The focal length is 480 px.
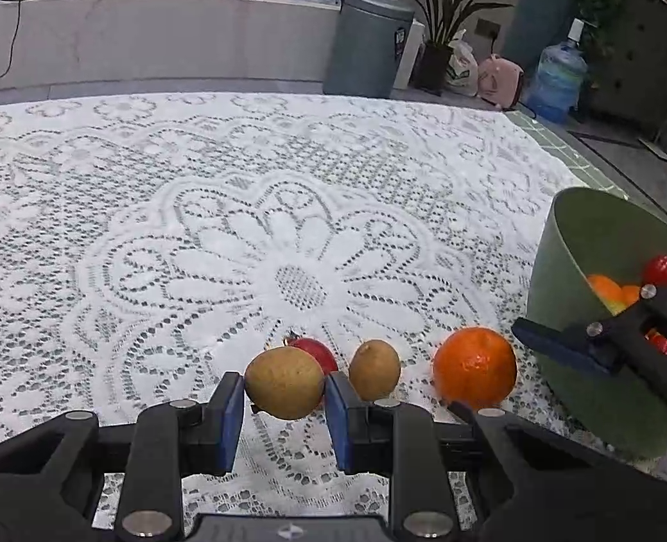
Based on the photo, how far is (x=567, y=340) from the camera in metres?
0.180

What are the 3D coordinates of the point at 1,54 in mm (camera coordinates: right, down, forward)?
(-1036, -698, 1136)

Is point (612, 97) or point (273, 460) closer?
point (273, 460)

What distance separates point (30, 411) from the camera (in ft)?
0.569

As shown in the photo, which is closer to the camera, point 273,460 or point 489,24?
point 273,460

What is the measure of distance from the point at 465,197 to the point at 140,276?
0.289 meters

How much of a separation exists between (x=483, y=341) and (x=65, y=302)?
21.4 centimetres

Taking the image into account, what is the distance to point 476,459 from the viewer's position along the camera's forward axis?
0.301 feet

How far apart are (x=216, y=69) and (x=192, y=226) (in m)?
1.451

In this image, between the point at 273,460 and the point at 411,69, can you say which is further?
the point at 411,69

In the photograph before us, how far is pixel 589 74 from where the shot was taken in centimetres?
227.6

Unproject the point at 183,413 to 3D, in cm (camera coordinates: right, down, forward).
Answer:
(-3.4, 3.3, 10.3)

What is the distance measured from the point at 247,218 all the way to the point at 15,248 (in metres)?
0.152

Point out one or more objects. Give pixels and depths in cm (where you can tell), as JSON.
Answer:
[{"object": "lace cloth", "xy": [29, 239]}, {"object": "kiwi", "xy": [285, 382], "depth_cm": 14.4}, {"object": "green bowl", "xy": [576, 304], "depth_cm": 21.5}]

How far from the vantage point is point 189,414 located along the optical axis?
10.5cm

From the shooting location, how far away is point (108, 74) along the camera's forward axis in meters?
1.371

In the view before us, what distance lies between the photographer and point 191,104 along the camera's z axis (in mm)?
430

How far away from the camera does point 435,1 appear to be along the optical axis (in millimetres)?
1823
